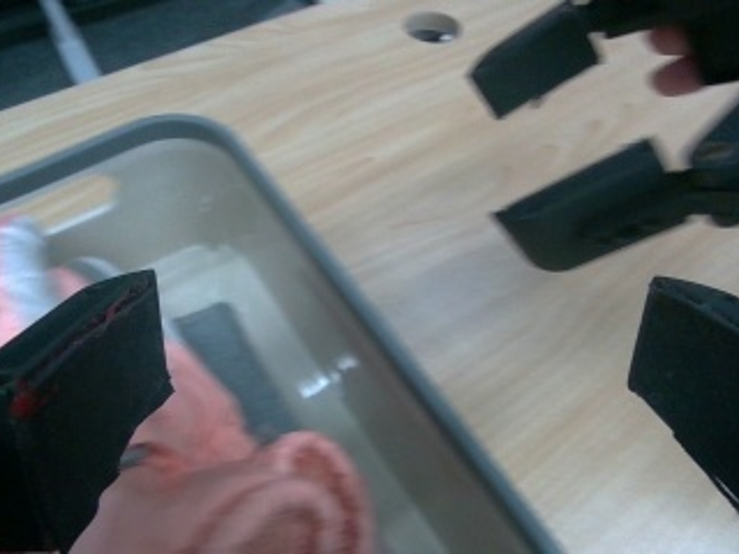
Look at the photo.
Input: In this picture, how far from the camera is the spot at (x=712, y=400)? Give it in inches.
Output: 3.0
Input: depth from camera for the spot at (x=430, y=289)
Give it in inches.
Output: 11.4
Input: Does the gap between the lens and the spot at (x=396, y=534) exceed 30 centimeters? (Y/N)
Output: N
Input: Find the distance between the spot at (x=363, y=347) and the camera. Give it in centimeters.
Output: 19.0
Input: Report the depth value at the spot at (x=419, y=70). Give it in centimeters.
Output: 40.4
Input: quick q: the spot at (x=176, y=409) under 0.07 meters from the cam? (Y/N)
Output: N
